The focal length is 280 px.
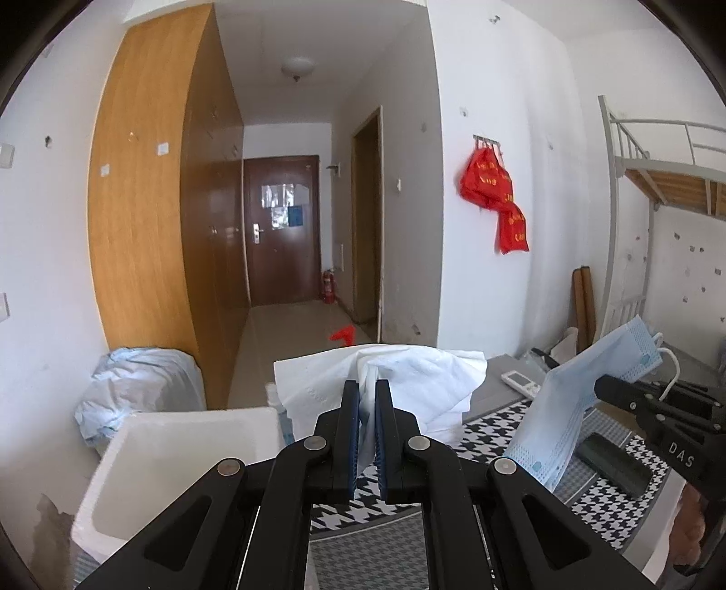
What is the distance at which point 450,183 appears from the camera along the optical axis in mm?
1256

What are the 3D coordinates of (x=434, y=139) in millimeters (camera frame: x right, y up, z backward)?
(365, 937, -1236)

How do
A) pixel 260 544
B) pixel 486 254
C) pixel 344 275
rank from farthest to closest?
1. pixel 344 275
2. pixel 486 254
3. pixel 260 544

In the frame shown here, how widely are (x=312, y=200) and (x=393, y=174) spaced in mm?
2050

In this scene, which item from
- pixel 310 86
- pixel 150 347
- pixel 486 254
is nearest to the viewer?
pixel 150 347

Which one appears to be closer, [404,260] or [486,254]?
[486,254]

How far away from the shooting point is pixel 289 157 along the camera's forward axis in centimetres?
321.5

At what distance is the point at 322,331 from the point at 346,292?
0.655 meters

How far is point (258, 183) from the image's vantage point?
10.494 feet

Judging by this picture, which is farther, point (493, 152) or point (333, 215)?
point (333, 215)

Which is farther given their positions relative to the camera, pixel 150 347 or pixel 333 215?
pixel 333 215

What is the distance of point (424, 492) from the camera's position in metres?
0.065

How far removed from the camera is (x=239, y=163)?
9.344 ft

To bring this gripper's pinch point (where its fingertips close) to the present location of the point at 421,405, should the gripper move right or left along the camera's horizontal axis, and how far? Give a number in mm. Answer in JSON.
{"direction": "right", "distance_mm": 28}

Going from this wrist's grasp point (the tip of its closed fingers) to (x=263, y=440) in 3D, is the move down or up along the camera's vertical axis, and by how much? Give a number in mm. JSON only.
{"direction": "down", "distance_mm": 70}

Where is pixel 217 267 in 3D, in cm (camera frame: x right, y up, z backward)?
(-107.2, 35.1, -180.7)

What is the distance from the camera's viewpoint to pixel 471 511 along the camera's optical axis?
0.050 metres

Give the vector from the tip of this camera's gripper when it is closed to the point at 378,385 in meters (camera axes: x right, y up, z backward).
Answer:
(0.006, 0.006, 0.019)

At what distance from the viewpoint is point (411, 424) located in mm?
92

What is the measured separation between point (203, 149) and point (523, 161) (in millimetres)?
1974

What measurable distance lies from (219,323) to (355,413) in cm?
193.5

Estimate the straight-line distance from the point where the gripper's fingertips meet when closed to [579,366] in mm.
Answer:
159

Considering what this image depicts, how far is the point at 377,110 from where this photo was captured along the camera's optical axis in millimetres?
1787

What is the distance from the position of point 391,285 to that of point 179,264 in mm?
1427

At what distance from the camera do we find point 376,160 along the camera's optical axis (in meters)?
2.462

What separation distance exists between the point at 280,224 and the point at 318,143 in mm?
1262

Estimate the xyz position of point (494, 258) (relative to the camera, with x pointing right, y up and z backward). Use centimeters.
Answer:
(74.8, 33.5, -147.3)
